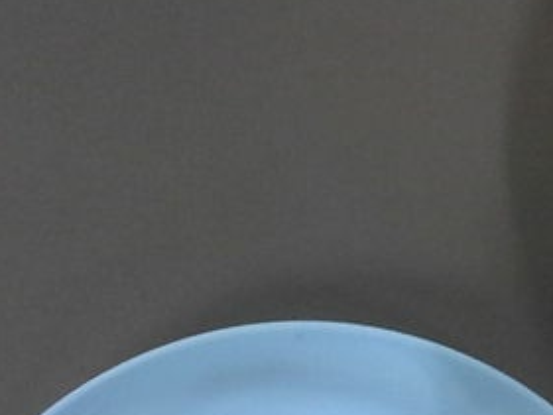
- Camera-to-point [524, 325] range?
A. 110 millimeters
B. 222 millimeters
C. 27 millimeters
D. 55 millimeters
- B
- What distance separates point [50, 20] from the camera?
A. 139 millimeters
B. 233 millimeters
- B
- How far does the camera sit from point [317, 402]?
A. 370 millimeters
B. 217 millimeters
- B
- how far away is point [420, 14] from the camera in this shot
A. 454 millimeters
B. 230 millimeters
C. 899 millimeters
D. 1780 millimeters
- B
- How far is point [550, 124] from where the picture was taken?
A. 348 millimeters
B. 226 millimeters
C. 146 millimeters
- B
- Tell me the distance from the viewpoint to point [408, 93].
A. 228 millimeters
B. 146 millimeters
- A
